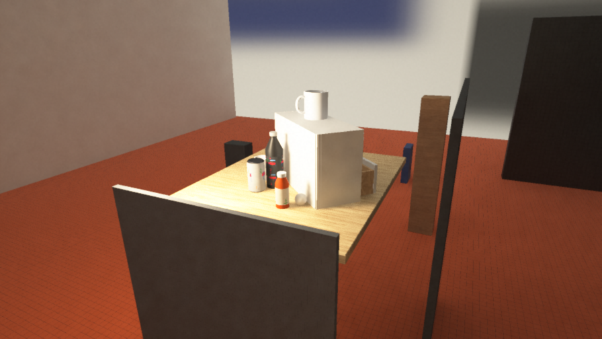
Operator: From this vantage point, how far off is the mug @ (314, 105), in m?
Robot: 1.30 m
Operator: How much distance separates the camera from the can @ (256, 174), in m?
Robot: 1.31 m
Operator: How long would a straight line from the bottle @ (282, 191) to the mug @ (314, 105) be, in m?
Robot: 0.35 m
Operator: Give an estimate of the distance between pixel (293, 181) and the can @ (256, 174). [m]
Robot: 0.15 m
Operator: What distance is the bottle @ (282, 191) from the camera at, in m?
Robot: 1.18 m
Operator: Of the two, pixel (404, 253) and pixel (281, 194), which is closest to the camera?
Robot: pixel (281, 194)
